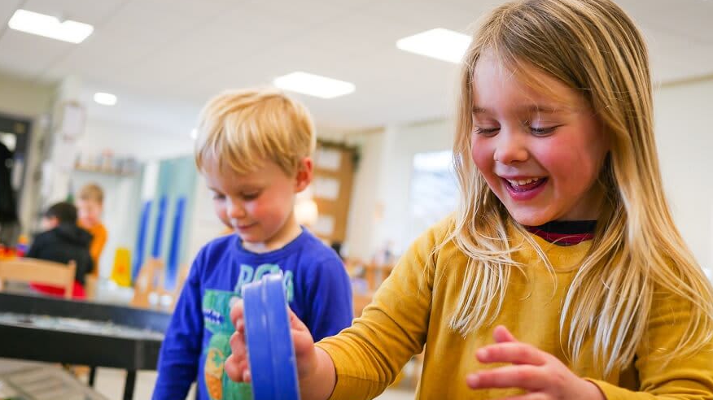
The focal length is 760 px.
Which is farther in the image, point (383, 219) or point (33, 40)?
point (383, 219)

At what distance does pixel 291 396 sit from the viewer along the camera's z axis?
54cm

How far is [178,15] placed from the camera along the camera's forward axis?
578 cm

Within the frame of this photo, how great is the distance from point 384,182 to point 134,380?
814 centimetres

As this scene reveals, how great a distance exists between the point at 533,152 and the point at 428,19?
14.8ft

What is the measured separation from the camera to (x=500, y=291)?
32.9 inches

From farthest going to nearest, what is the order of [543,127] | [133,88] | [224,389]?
[133,88], [224,389], [543,127]

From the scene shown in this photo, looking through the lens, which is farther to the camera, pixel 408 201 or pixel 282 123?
pixel 408 201

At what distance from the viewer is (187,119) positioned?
11.2 meters

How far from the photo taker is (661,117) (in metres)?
6.41

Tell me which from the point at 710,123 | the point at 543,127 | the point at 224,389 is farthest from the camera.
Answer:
the point at 710,123

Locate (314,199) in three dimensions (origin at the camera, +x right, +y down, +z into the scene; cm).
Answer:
(-58, -1, 1045)

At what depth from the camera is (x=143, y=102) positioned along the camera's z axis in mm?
10131

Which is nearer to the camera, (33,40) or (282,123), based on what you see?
(282,123)

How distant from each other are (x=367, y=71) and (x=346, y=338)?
20.3 feet

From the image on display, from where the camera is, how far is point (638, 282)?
30.2 inches

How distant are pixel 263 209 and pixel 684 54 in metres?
4.86

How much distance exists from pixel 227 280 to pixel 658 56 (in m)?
4.94

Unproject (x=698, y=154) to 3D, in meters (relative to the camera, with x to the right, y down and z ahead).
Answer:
(2.74, -0.37, 6.04)

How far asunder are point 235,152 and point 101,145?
11.5 m

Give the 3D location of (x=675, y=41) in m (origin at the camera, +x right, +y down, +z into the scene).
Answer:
(2.19, -1.09, 5.18)

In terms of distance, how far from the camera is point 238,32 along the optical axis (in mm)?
6018

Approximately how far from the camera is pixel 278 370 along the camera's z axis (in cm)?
54
